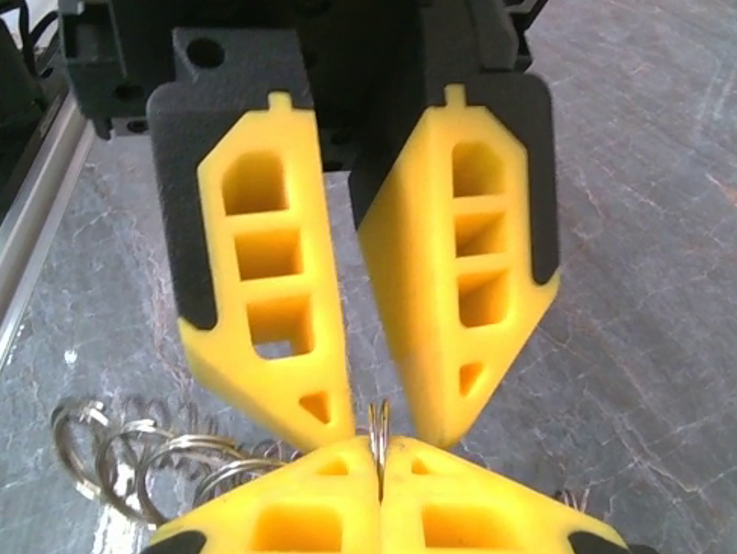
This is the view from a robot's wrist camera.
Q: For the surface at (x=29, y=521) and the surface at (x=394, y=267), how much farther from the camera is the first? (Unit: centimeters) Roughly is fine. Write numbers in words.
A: ten centimetres
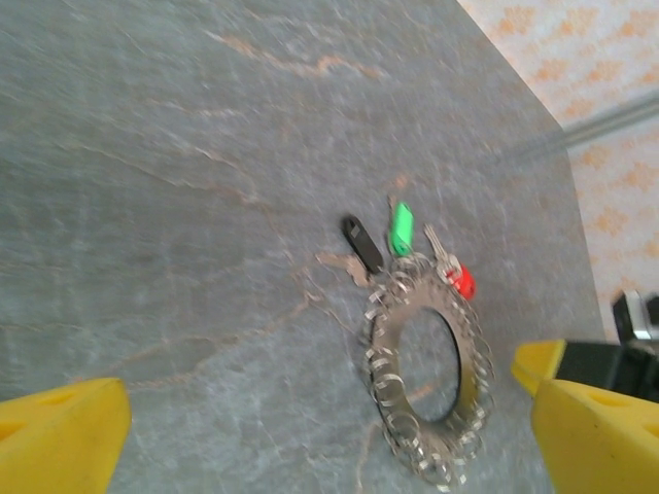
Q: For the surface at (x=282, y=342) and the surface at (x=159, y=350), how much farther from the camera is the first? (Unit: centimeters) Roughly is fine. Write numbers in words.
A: five centimetres
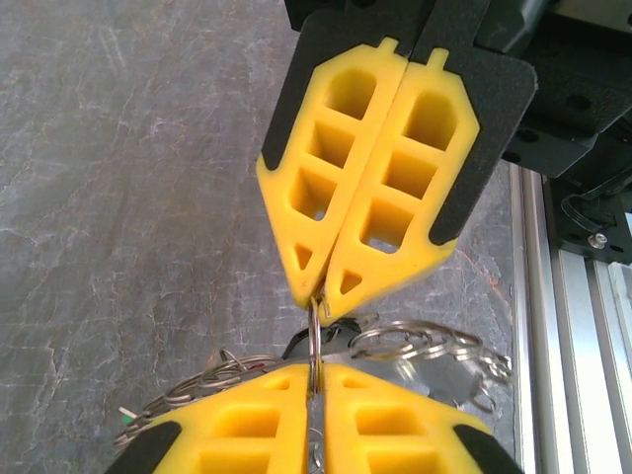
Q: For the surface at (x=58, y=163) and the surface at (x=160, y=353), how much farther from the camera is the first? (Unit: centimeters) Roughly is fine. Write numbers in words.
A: eight centimetres
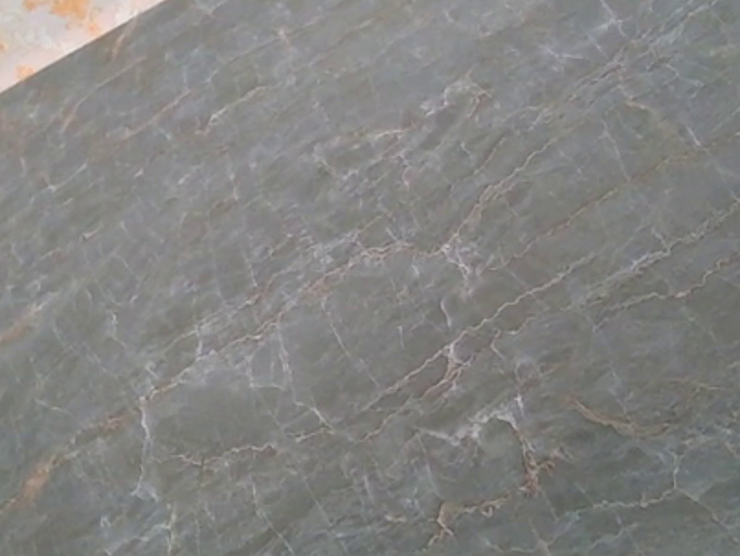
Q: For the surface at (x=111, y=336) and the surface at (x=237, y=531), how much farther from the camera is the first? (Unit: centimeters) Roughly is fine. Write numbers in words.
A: nine centimetres
